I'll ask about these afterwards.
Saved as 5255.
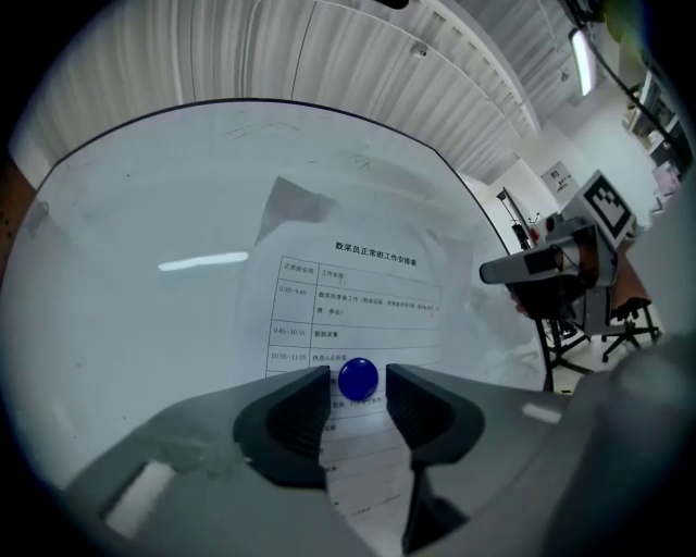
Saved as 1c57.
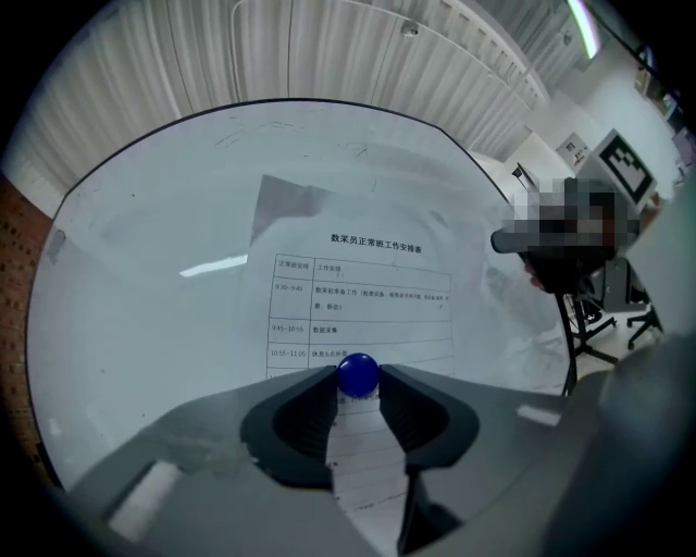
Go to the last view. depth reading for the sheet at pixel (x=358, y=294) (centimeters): 11.7
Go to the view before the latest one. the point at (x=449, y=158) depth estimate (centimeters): 188.7
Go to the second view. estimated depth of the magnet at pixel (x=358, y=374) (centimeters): 10.8
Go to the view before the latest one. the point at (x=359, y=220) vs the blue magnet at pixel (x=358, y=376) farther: point at (x=359, y=220)
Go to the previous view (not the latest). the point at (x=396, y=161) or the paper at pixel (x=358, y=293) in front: paper at pixel (x=358, y=293)
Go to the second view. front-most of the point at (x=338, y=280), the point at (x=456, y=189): point at (x=338, y=280)
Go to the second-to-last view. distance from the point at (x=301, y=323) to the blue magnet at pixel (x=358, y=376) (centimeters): 5.2
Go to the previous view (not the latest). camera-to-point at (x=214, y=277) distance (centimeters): 8.8
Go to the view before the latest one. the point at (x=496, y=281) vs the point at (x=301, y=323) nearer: point at (x=301, y=323)
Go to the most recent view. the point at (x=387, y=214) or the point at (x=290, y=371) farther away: point at (x=387, y=214)
